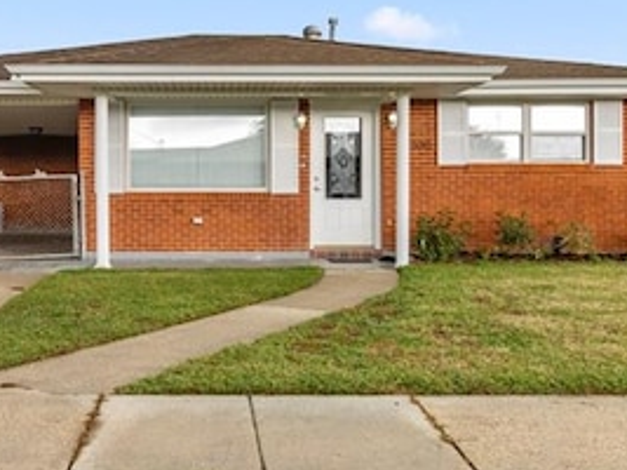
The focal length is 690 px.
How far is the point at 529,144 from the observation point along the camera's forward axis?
11.6m

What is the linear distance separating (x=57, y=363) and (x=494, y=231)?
8.00 meters

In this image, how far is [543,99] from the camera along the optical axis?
1144cm

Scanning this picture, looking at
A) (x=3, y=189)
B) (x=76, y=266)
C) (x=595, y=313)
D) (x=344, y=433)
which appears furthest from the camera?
(x=3, y=189)

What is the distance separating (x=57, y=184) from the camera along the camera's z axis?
15.9 m

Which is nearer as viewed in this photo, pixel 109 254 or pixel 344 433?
pixel 344 433

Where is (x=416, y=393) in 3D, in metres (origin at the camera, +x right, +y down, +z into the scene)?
(0.59, 0.95, 4.33)

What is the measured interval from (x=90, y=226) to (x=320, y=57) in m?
4.41

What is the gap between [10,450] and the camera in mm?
3122

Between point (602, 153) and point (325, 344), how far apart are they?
26.1 ft

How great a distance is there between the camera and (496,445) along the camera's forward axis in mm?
3541

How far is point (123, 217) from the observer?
33.3 ft

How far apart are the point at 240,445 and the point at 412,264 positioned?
7069 millimetres

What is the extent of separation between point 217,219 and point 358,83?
9.42 feet

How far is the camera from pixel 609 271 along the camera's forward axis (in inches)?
385

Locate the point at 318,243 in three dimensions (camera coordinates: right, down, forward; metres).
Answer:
(0.01, 0.12, 10.89)

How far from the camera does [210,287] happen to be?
770 centimetres

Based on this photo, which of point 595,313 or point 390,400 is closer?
point 390,400

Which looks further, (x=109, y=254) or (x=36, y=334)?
(x=109, y=254)

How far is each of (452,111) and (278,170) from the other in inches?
116

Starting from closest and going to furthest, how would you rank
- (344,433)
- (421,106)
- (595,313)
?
(344,433) < (595,313) < (421,106)

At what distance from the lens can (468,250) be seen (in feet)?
36.3

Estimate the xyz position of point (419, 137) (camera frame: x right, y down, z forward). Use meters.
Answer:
(1.58, -1.54, 11.22)
